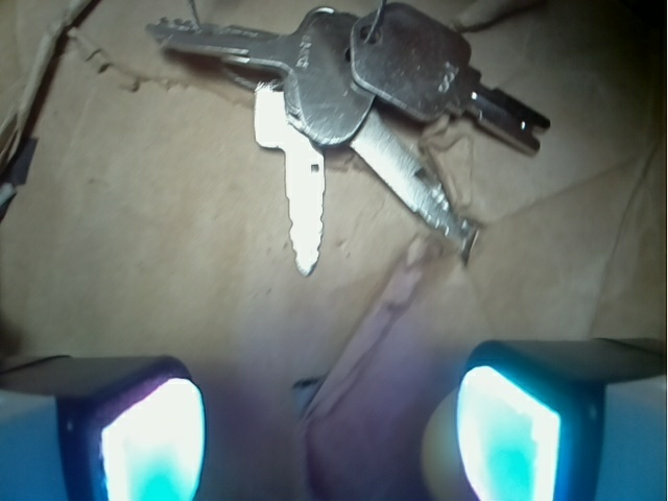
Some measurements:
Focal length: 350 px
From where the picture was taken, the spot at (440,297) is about 0.09 m away.
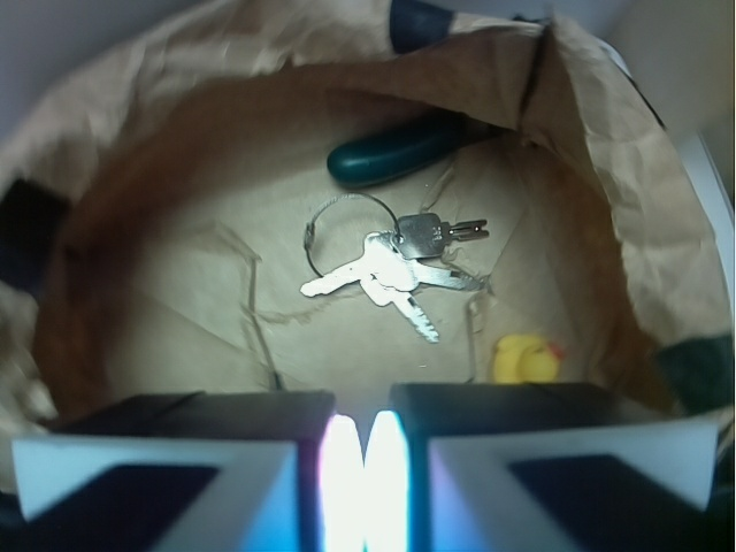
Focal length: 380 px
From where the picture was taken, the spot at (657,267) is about 0.10 m away.
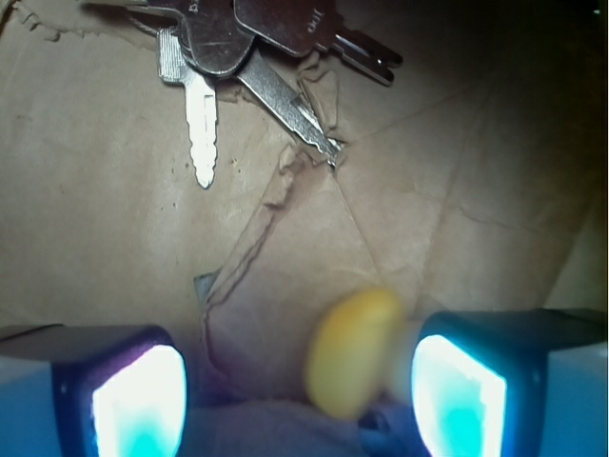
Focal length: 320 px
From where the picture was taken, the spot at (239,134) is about 0.10 m away.
